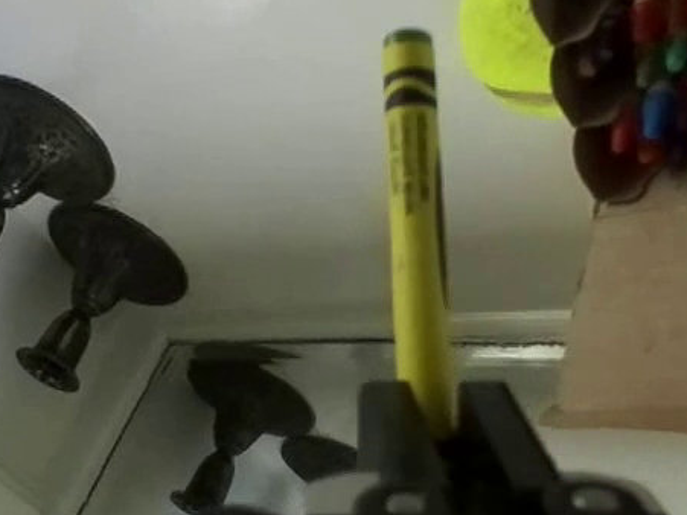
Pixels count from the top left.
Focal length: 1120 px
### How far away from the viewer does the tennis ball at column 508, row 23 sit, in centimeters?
Looks like 35.0 cm.

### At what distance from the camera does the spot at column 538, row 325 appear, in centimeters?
54.1 cm from the camera.

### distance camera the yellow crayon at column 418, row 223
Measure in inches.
Close to 6.9 in.

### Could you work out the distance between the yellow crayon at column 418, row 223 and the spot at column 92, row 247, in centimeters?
roughly 48.9 cm

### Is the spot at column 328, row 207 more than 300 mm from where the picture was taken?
yes

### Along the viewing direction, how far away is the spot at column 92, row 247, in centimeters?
Its depth is about 63.8 cm.

